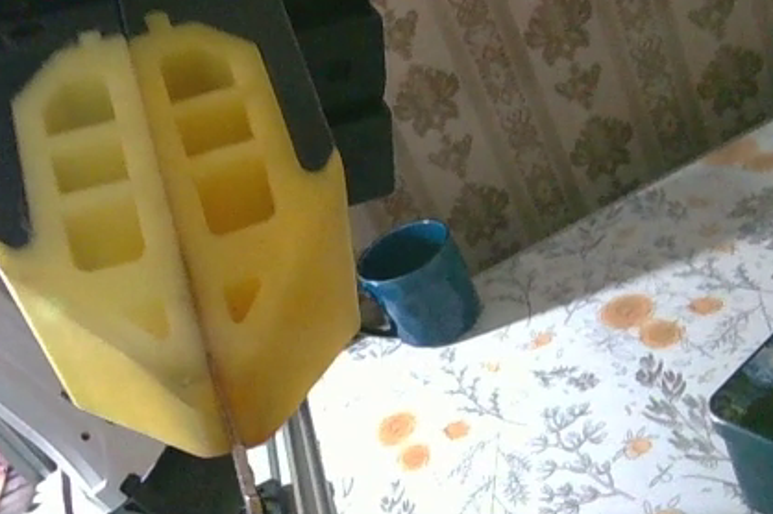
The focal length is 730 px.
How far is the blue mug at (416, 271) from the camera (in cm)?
66.5
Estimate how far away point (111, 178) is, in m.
0.107
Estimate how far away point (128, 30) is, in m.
0.117
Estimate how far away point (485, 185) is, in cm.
75.0
